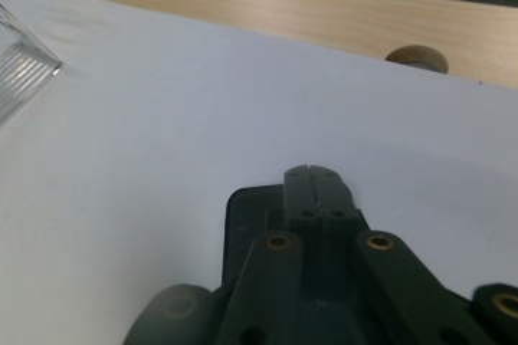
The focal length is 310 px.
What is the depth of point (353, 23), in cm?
28.7
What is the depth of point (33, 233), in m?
0.231
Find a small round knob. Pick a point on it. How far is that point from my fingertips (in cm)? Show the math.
Where the fingertips would meet: at (306, 190), depth ≈ 11.2 cm
Small round knob: at (416, 59), depth ≈ 25.3 cm
Ahead = object depth - fingertip depth = 25.3 - 11.2 = 14.1 cm
Right of the fingertips ≈ 10.1 cm
Down from the fingertips ≈ -9.8 cm
Total distance = sqrt(ahead^2 + right^2 + down^2) = sqrt(14.1^2 + 10.1^2 + (-9.8)^2) = 19.9 cm
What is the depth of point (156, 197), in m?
0.222
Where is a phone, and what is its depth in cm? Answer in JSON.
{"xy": [246, 216], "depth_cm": 19.4}
